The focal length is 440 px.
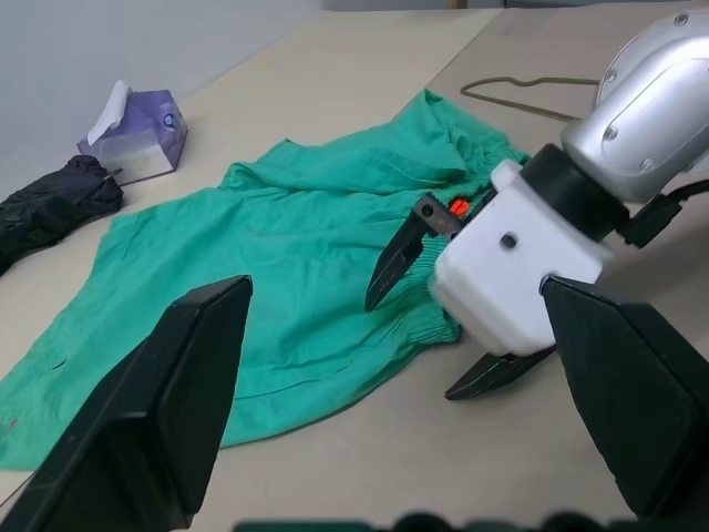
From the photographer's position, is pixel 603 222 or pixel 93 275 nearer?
pixel 603 222

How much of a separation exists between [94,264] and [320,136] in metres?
0.275

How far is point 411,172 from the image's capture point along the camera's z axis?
379mm

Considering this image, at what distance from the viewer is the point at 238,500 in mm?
227

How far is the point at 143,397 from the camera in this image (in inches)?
2.37

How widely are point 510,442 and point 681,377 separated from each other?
0.176m

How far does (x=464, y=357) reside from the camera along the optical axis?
0.259 metres

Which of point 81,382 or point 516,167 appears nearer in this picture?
point 516,167

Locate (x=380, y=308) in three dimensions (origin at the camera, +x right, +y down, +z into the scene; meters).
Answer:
(0.019, 0.027, 0.282)

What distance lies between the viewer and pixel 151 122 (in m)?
0.514

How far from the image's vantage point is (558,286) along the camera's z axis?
9.6 centimetres

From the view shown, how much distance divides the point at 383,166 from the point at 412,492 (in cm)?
26.5

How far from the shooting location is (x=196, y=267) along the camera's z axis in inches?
14.72

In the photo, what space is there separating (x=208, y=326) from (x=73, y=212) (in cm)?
47.7

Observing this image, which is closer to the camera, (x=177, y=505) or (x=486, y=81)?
(x=177, y=505)

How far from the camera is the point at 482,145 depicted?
39.2 centimetres

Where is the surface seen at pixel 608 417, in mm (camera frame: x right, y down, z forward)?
(47, 27, 78)

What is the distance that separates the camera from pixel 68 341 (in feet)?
1.118

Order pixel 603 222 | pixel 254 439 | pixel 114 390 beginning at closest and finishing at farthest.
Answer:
pixel 114 390, pixel 603 222, pixel 254 439

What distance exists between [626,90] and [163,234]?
0.384 metres

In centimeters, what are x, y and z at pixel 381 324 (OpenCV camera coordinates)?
(1.9, 3.6, 27.9)

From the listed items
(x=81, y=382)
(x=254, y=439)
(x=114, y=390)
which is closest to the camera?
(x=114, y=390)

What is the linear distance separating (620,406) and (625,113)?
0.458ft
